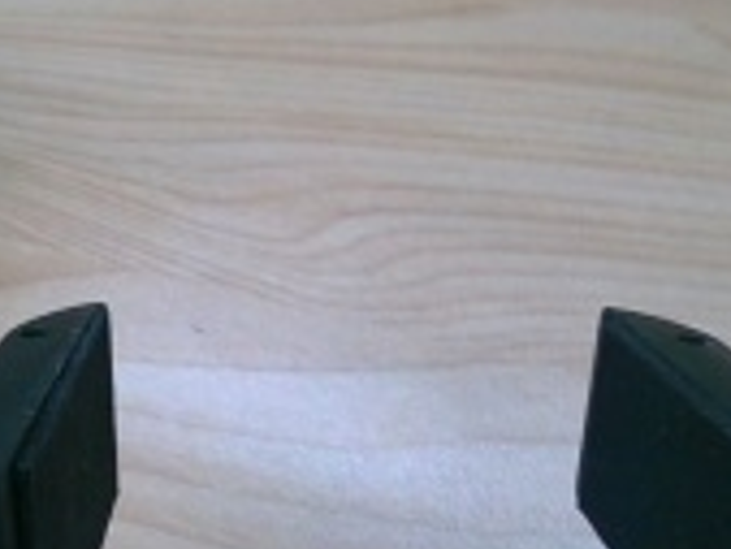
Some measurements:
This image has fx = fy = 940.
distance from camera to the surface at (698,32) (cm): 22.1
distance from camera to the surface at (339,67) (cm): 23.0
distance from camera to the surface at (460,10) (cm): 23.7
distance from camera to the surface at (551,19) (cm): 23.1
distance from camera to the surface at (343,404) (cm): 17.3
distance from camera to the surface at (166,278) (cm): 19.7
